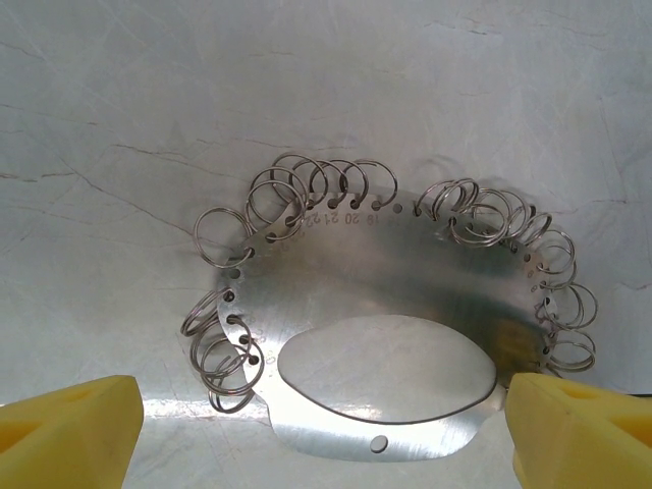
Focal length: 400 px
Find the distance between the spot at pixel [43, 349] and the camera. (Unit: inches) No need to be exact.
5
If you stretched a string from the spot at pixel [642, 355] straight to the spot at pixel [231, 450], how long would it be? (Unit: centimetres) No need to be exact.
24
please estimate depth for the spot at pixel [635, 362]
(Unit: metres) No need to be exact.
0.23
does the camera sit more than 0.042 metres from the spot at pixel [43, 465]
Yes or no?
Yes.
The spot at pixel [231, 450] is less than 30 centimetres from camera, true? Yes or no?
Yes.
